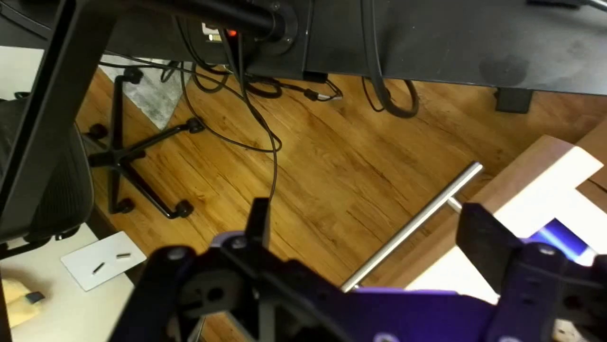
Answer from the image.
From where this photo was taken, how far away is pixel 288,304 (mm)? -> Close to 87 mm.
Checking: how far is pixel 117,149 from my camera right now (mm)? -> I'd estimate 1384 mm.
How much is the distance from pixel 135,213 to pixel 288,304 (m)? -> Approximately 1.773 m.
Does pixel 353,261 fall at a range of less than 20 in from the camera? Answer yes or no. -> no
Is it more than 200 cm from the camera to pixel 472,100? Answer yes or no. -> no
